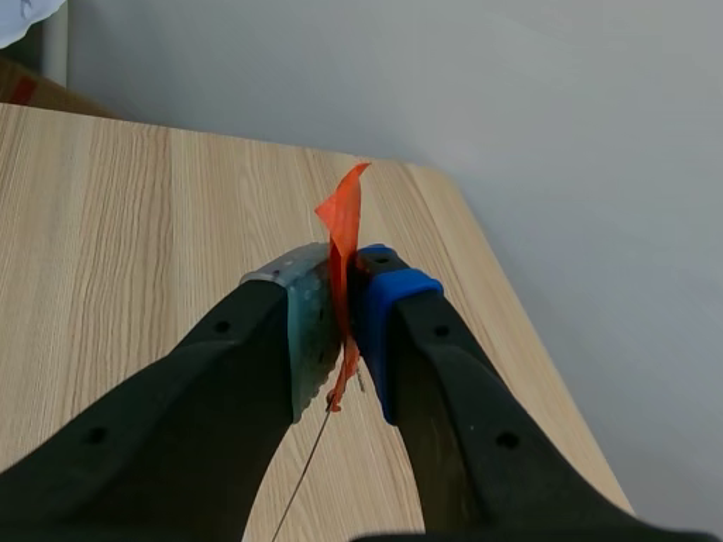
- What is the depth value of the spot at (478,373)?
- Approximately 7.7cm
- What is the depth value of the spot at (637,71)?
- Approximately 63.5cm
- What is the depth value of the spot at (168,306)?
- Approximately 49.8cm
- What is the depth value of the spot at (330,110)?
- Approximately 81.3cm
- What is the depth value of the spot at (219,196)?
- Approximately 61.8cm
- What is the depth value of the spot at (117,90)?
- Approximately 92.9cm
- i need the depth for the spot at (660,497)
- Approximately 106.6cm
- Between the spot at (660,497) and the spot at (219,196), how far is it?
- Approximately 102.6cm
